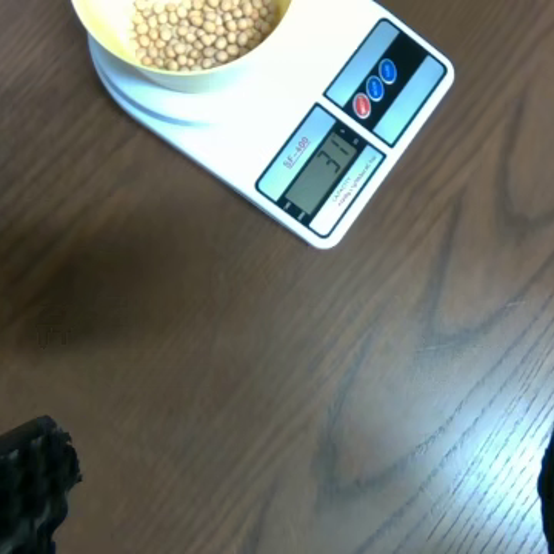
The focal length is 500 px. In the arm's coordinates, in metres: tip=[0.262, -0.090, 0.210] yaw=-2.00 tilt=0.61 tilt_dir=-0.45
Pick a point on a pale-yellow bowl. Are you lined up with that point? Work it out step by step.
Pale-yellow bowl: pixel (223, 74)
Going straight down, the gripper lands at: (303, 384)
Gap right in the picture ≈ -0.045 m
Gap up in the picture ≈ 0.163 m
Picture right, in the arm's axes = (cos(yaw), sin(yaw)) = (cos(-2.00), sin(-2.00)) = (-0.416, -0.909)
Picture up, in the arm's axes = (-sin(yaw), cos(yaw)) = (0.909, -0.416)
Move = gap right · picture right + gap up · picture up = -0.045 · (-0.416, -0.909) + 0.163 · (0.909, -0.416) = (0.167, -0.027) m
New position = tip + move = (0.262, -0.090) + (0.167, -0.027) = (0.429, -0.117) m
Length of the move = √(0.167² + (-0.027)²) = 0.169 m
Lined up (within 0.02 m)? 0.169 ≥ 0.02, so no
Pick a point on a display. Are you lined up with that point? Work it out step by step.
Display: pixel (327, 166)
Going straight down, the gripper lands at: (303, 384)
Gap right in the picture ≈ 0.012 m
Gap up in the picture ≈ 0.134 m
Picture right, in the arm's axes = (cos(yaw), sin(yaw)) = (cos(-2.00), sin(-2.00)) = (-0.416, -0.909)
Picture up, in the arm's axes = (-sin(yaw), cos(yaw)) = (0.909, -0.416)
Move = gap right · picture right + gap up · picture up = 0.012 · (-0.416, -0.909) + 0.134 · (0.909, -0.416) = (0.117, -0.067) m
New position = tip + move = (0.262, -0.090) + (0.117, -0.067) = (0.379, -0.157) m
Length of the move = √(0.117² + (-0.067)²) = 0.135 m
Lined up (within 0.02 m)? 0.135 ≥ 0.02, so no
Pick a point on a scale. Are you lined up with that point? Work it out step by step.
Scale: pixel (302, 133)
Going straight down, the gripper lands at: (303, 384)
Gap right in the picture ≈ -0.004 m
Gap up in the picture ≈ 0.155 m
Picture right, in the arm's axes = (cos(yaw), sin(yaw)) = (cos(-2.00), sin(-2.00)) = (-0.416, -0.909)
Picture up, in the arm's axes = (-sin(yaw), cos(yaw)) = (0.909, -0.416)
Move = gap right · picture right + gap up · picture up = -0.004 · (-0.416, -0.909) + 0.155 · (0.909, -0.416) = (0.143, -0.061) m
New position = tip + move = (0.262, -0.090) + (0.143, -0.061) = (0.405, -0.151) m
Length of the move = √(0.143² + (-0.061)²) = 0.155 m
Lined up (within 0.02 m)? 0.155 ≥ 0.02, so no
